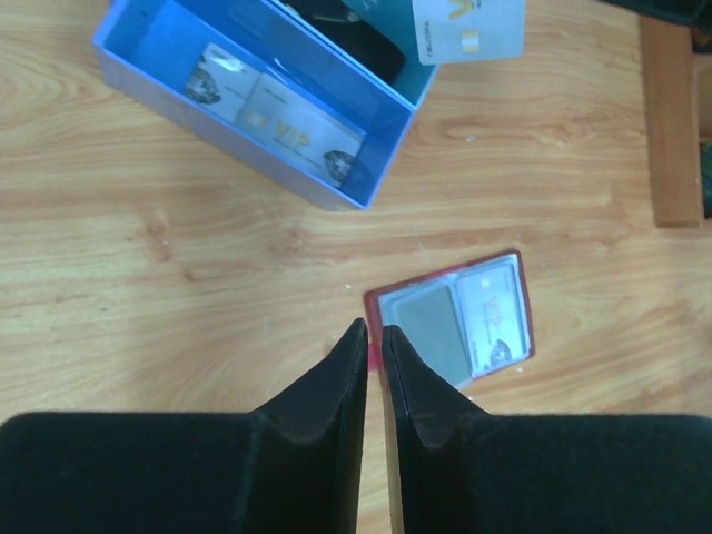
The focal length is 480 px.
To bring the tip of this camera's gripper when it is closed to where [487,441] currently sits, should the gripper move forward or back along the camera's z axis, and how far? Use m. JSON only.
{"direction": "back", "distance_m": 0.116}

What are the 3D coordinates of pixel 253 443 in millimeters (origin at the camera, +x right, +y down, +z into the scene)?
(-8, 13, 35)

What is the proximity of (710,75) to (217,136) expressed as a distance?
1.735ft

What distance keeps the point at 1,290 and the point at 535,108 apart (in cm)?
44.0

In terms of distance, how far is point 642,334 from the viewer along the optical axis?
0.52m

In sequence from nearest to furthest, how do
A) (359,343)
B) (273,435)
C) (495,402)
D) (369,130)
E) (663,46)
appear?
(273,435)
(359,343)
(369,130)
(495,402)
(663,46)

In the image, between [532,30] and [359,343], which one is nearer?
[359,343]

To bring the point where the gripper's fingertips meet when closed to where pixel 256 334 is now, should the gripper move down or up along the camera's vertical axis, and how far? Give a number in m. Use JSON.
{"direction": "down", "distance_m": 0.028}

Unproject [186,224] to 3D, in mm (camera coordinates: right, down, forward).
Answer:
(-114, -29, 327)

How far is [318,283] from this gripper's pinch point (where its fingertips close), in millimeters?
219

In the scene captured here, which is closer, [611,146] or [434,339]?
[434,339]

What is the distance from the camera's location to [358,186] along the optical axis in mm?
328

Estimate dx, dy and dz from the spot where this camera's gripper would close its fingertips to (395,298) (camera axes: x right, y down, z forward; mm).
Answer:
(26, 5, 231)

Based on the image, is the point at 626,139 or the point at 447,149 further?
the point at 626,139

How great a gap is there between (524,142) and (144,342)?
36.0cm

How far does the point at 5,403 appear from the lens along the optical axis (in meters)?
0.29

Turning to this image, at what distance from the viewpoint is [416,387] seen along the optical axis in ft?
0.30

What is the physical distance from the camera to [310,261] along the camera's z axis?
0.36m

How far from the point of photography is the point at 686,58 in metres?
0.46

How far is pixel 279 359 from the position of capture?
0.35 meters

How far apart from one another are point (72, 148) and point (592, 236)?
0.46 meters

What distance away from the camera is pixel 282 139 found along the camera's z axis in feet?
1.12

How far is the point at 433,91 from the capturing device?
39.9 centimetres

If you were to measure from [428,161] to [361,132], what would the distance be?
0.07m

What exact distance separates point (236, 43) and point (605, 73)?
0.37 meters

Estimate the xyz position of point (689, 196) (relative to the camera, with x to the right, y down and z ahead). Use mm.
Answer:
(346, -73, 480)

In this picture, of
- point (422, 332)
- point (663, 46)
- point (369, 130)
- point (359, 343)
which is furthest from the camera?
point (663, 46)
